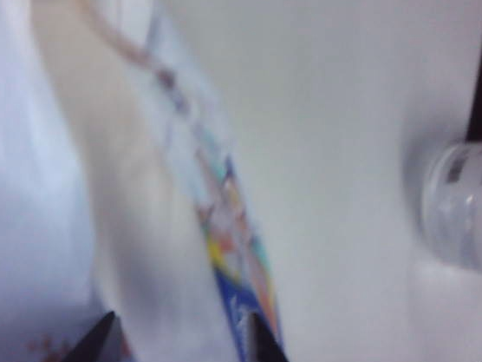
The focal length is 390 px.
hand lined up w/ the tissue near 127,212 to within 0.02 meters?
nope
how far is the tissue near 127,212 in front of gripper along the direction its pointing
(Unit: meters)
0.069 meters
